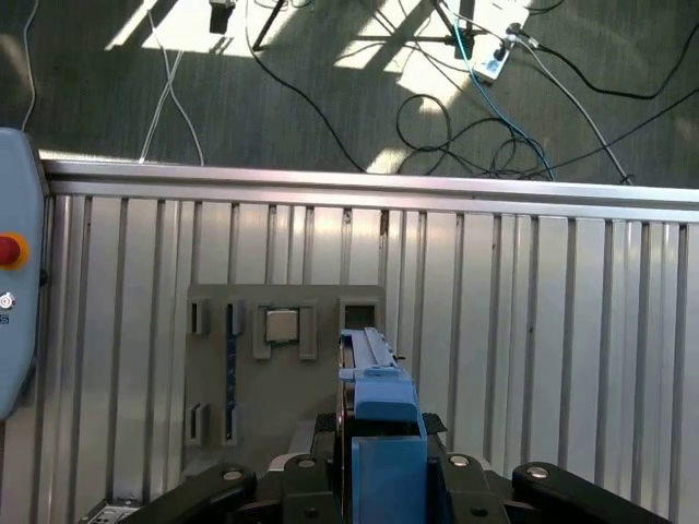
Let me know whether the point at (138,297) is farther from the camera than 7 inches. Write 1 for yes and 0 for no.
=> 1
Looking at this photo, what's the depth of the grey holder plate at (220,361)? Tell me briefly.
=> 17.7 inches, roughly.
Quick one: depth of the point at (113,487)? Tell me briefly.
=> About 18.1 inches from the camera.
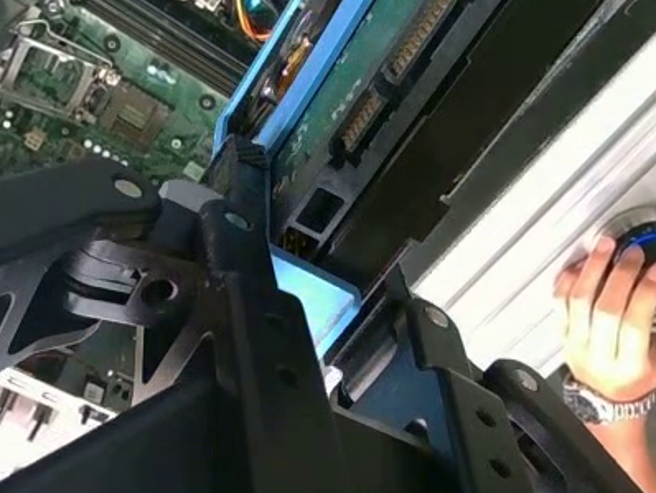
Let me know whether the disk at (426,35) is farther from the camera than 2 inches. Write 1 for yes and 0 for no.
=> 1
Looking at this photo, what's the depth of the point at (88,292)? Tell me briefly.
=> 4.0 inches, roughly.
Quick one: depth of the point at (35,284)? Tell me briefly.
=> About 3.6 inches from the camera.
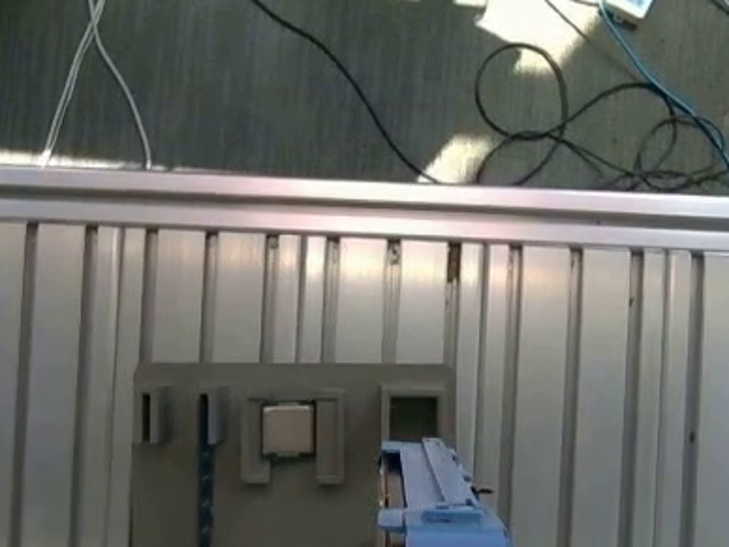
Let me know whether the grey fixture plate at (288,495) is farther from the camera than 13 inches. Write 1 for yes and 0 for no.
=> 1
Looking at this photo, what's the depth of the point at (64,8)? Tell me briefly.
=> 55.5 inches, roughly.
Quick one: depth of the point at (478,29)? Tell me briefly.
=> About 54.0 inches from the camera.
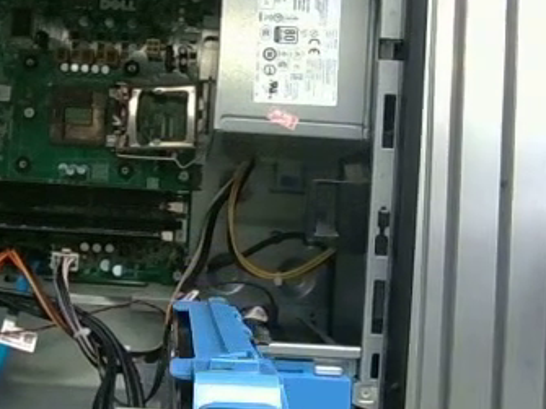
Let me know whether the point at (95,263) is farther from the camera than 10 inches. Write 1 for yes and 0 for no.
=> 1
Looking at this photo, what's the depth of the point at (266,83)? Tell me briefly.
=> 13.1 inches, roughly.
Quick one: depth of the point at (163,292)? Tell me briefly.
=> About 18.4 inches from the camera.
